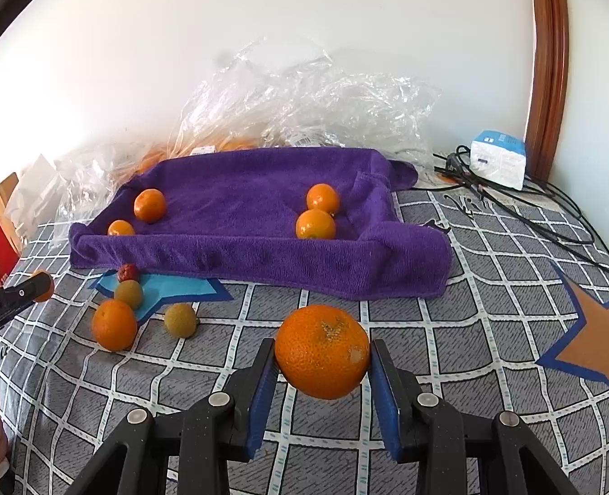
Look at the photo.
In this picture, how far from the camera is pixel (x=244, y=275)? Its depth is about 0.214 meters.
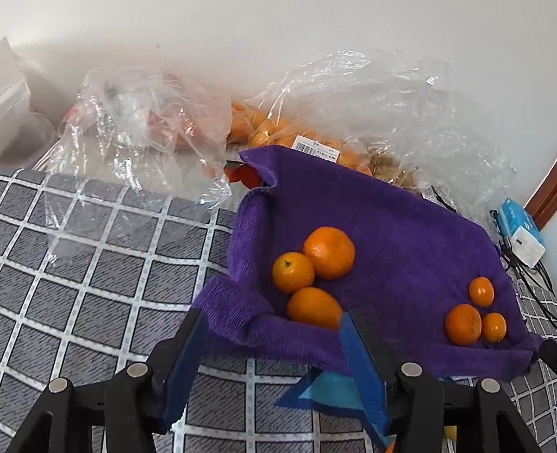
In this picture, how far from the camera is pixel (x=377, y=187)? Its depth is about 0.317 meters.
